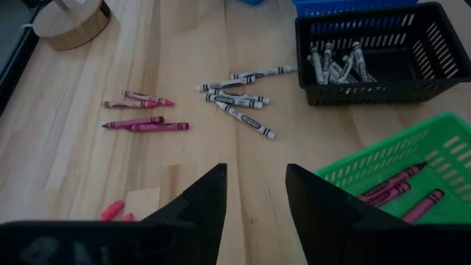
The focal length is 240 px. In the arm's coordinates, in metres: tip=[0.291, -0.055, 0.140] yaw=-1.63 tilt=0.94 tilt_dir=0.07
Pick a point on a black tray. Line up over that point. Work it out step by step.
Black tray: pixel (368, 92)
Spot straight below the gripper: (274, 235)
Gap right in the picture ≈ 0.110 m
Gap up in the picture ≈ 0.128 m
Picture right, in the arm's axes = (cos(yaw), sin(yaw)) = (cos(-1.63), sin(-1.63)) = (-0.059, -0.998)
Picture up, in the arm's axes = (-sin(yaw), cos(yaw)) = (0.998, -0.059)
Move = gap right * picture right + gap up * picture up = 0.110 * (-0.059, -0.998) + 0.128 * (0.998, -0.059) = (0.121, -0.117) m
New position = tip + move = (0.291, -0.055) + (0.121, -0.117) = (0.412, -0.172) m
Distance to move = sqrt(0.121^2 + (-0.117)^2) = 0.168 m
Lined up before the move (within 0.02 m)? 0.168 >= 0.02, so no
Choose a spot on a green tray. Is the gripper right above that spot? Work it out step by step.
Green tray: pixel (383, 158)
Spot straight below the gripper: (274, 235)
Gap right in the picture ≈ 0.105 m
Gap up in the picture ≈ 0.056 m
Picture right, in the arm's axes = (cos(yaw), sin(yaw)) = (cos(-1.63), sin(-1.63)) = (-0.059, -0.998)
Picture up, in the arm's axes = (-sin(yaw), cos(yaw)) = (0.998, -0.059)
Move = gap right * picture right + gap up * picture up = 0.105 * (-0.059, -0.998) + 0.056 * (0.998, -0.059) = (0.050, -0.108) m
New position = tip + move = (0.291, -0.055) + (0.050, -0.108) = (0.341, -0.163) m
Distance to move = sqrt(0.050^2 + (-0.108)^2) = 0.119 m
Lined up (within 0.02 m)? 0.119 >= 0.02, so no
